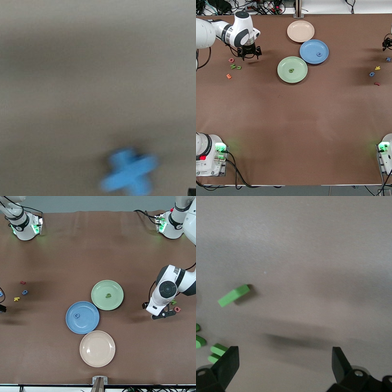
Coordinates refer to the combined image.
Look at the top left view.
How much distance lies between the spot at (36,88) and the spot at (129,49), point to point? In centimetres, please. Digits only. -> 5.7
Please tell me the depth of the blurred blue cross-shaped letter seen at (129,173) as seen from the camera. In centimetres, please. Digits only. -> 21.5
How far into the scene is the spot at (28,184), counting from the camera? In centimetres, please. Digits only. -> 22.6
